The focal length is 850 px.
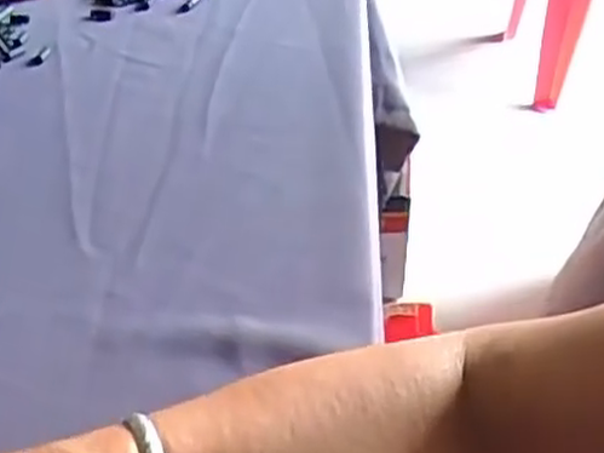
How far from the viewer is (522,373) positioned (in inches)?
13.90

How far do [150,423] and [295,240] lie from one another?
21.0cm

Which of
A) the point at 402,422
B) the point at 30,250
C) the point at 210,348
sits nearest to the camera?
the point at 402,422

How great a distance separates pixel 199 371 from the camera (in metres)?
0.463

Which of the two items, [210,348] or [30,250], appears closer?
[210,348]

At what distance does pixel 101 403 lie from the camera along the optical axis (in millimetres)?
452

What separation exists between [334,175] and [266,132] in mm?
65

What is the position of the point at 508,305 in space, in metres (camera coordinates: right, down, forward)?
(0.278, 0.108, 1.222)

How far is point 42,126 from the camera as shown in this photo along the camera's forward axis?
2.112ft

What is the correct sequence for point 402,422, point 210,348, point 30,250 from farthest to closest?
point 30,250 → point 210,348 → point 402,422

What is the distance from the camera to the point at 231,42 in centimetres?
74.3

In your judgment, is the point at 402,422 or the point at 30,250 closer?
the point at 402,422

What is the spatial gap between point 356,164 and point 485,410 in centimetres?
29.2

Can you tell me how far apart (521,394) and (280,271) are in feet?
0.628

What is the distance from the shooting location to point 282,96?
26.28 inches

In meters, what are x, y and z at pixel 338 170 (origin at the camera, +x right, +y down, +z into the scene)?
(0.024, -0.040, 0.605)

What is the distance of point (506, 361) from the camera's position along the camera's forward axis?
1.182 feet

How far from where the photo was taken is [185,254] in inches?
20.38

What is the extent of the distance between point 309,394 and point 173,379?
0.395ft

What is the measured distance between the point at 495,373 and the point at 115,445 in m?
0.156

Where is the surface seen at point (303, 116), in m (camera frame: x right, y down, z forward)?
(0.000, -0.082, 0.645)

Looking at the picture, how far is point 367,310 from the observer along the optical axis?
49.7 centimetres
